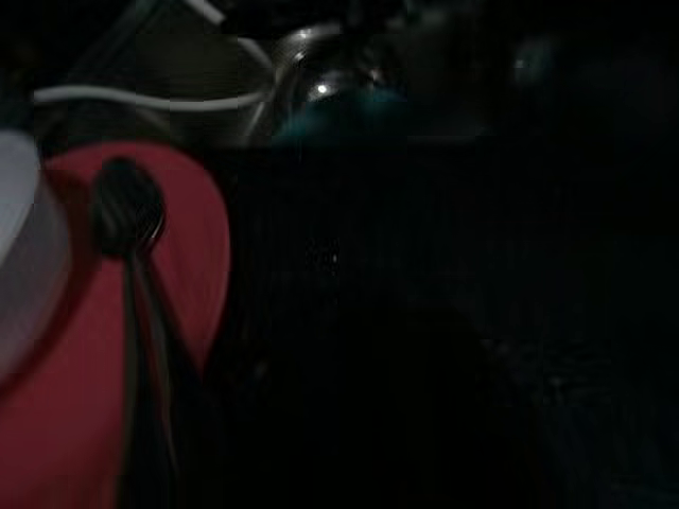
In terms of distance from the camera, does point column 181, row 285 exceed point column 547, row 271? Yep
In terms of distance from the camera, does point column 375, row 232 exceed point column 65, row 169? Nope
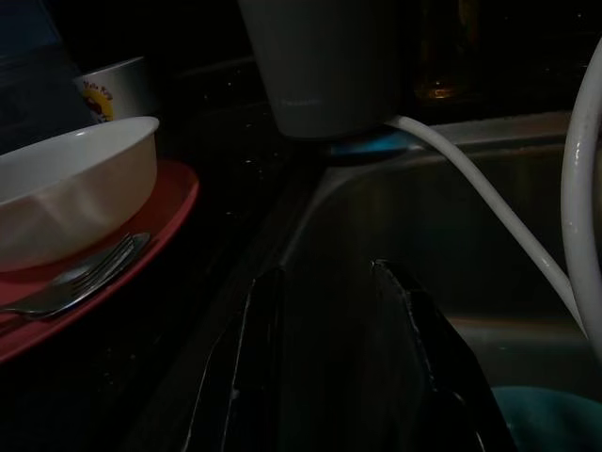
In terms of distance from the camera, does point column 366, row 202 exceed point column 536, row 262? Yep
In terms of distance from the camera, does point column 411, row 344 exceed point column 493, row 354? Nope
